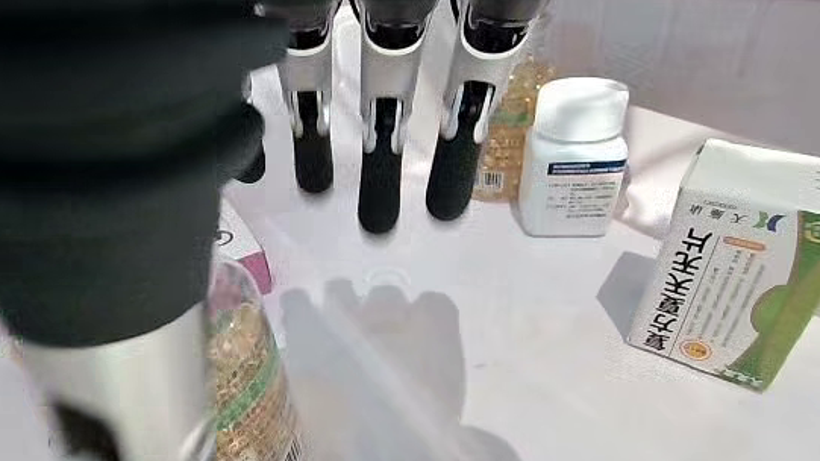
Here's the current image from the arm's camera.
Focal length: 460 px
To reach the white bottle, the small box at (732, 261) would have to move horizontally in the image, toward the left.
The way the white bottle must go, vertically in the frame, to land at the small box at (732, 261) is down.
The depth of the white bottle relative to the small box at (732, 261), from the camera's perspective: farther.
